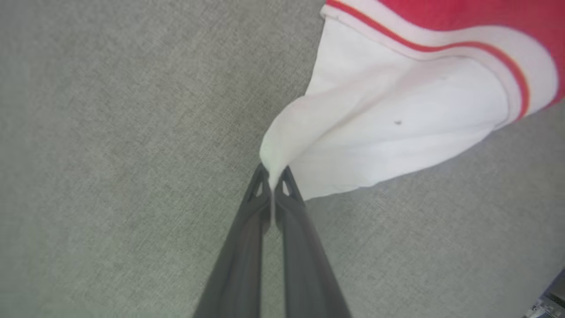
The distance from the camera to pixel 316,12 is 0.125 meters.
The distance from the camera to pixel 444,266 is 0.132 meters.
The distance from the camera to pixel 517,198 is 0.131 meters.
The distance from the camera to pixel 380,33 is 0.121 meters.
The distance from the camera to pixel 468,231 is 0.131 meters.
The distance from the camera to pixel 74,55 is 0.135 meters.
